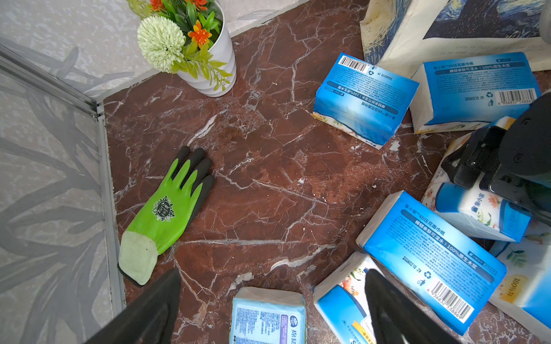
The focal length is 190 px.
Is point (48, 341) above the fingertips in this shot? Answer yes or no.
No
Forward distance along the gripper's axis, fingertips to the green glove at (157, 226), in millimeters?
Approx. 210 millimeters
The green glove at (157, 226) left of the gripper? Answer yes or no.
Yes
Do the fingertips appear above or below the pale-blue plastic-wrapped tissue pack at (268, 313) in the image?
Above
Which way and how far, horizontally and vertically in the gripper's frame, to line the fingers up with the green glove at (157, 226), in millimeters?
Left 213 millimeters; down 156 millimeters
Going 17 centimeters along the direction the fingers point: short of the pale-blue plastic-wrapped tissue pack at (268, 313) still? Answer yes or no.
No
